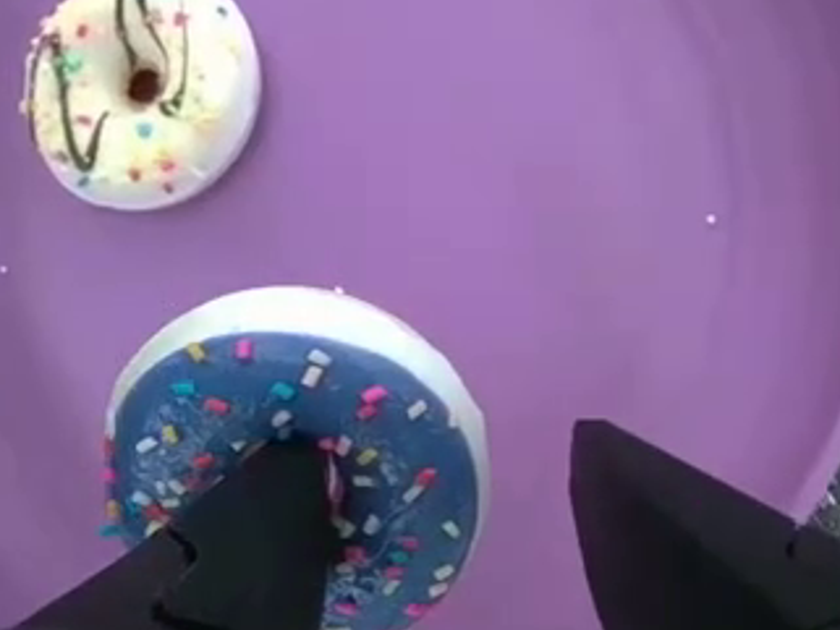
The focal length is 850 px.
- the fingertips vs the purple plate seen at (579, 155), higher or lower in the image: lower
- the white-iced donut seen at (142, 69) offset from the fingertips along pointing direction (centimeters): 7.1
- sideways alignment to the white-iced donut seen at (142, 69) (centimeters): 5.4 left
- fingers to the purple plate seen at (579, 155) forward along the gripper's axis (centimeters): 5.4
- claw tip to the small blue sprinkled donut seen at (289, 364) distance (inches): 1.2
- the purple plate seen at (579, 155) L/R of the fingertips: right
